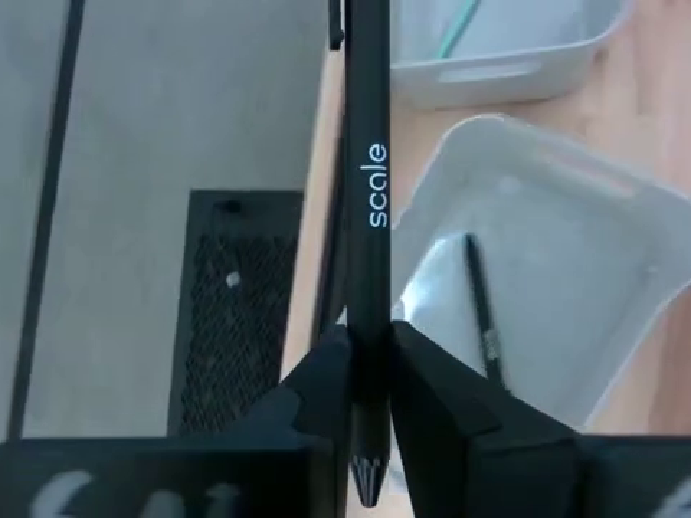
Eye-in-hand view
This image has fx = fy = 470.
(1) which one is more distant the spot at pixel (127, 183) or the spot at pixel (372, 292)
Format: JSON
Solution: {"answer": "spot at pixel (127, 183)"}
(2) Not the pixel distance, the real one: how far is the spot at pixel (307, 259) from the spot at pixel (59, 49), in metres? A rough figure will do. Format: JSON
Solution: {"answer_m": 1.7}
(3) Which of these is closer to the viewer: the spot at pixel (114, 25) or the spot at pixel (307, 259)? Format: JSON
Solution: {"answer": "spot at pixel (307, 259)"}
(4) How far from the camera would you say the spot at pixel (651, 141) is, in metres? A rough figure will do. Format: JSON
Solution: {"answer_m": 0.3}
(5) From this vantage point, how far off is the spot at pixel (89, 298), in metres? A rough figure will do. Format: JSON
Solution: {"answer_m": 1.5}
(6) Please report the distance between the lens and the spot at pixel (59, 49). In metres, please. A rough figure will do. Format: JSON
Solution: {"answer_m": 1.6}
